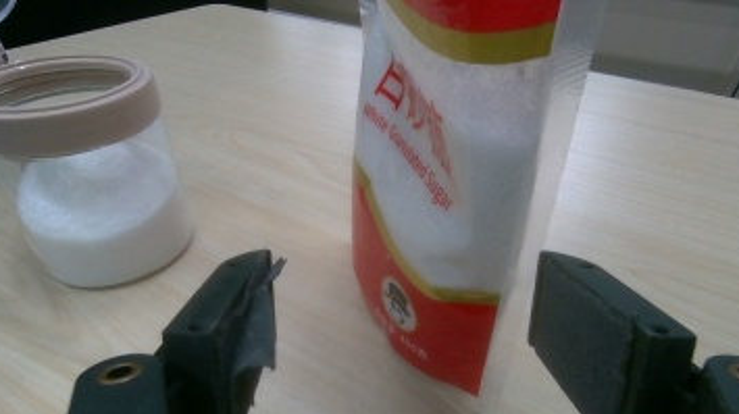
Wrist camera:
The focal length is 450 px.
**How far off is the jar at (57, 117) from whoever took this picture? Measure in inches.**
6.7

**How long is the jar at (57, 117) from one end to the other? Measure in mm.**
111

